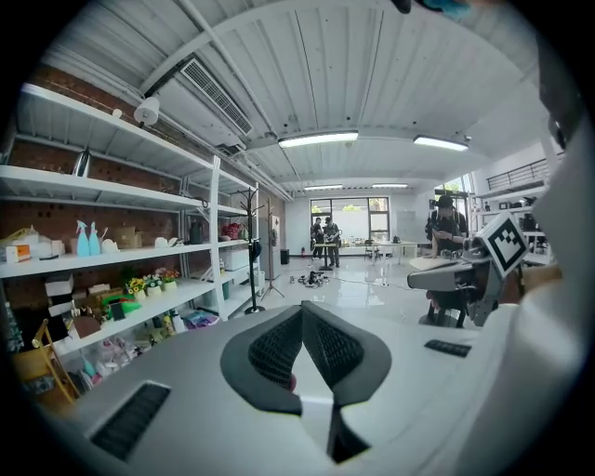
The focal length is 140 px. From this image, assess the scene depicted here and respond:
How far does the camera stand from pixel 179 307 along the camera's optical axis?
134.9 cm

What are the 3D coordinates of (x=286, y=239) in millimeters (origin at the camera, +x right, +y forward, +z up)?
(-508, 5872, -113)

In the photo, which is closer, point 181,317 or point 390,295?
point 181,317

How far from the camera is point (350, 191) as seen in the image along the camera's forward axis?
543.8 cm

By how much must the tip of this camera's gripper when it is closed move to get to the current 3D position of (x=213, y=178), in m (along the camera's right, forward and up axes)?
(-0.915, 1.185, 0.668)

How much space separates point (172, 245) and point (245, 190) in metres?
1.55

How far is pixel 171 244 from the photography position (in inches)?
37.27

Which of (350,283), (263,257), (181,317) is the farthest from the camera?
(263,257)

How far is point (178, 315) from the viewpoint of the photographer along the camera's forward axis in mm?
945

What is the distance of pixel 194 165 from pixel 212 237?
78.8cm

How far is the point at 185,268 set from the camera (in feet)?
4.87

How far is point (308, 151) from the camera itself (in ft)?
9.13

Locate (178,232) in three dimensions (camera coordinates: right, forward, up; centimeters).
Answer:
(-150.8, 143.6, 4.8)

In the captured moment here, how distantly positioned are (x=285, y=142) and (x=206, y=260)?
216.6 centimetres

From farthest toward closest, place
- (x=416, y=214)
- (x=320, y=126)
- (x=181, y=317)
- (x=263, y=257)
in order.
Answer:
(x=416, y=214) → (x=263, y=257) → (x=320, y=126) → (x=181, y=317)

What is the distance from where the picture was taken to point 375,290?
2.31 meters

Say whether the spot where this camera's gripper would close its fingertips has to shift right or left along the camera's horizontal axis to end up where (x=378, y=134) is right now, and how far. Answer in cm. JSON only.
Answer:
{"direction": "right", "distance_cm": 131.0}

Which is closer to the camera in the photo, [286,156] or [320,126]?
[320,126]

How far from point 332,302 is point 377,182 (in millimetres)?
4555

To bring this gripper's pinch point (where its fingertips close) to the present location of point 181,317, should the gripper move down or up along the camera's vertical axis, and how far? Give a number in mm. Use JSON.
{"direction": "down", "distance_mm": 869}

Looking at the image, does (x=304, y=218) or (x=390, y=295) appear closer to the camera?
(x=390, y=295)

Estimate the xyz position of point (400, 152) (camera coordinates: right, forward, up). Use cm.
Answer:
(232.1, 251.4, 194.6)

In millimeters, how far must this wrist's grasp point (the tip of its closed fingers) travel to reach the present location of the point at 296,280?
3188

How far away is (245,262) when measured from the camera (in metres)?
2.06

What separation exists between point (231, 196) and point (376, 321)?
118.47 inches

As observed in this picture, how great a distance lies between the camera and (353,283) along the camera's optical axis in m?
2.79

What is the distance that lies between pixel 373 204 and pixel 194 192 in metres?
5.86
